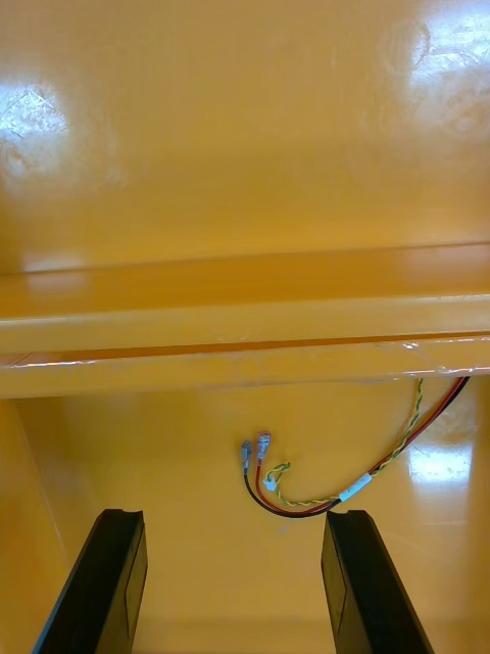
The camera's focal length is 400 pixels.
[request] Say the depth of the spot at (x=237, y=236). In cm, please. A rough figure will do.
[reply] approx. 20 cm
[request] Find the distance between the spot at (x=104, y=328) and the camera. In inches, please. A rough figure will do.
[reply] approx. 6 in
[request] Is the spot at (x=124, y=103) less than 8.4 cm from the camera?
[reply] no
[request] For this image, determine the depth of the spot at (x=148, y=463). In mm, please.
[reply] approx. 251 mm
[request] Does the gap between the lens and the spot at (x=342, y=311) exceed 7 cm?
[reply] yes
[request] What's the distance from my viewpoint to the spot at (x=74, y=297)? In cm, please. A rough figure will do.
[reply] approx. 17 cm
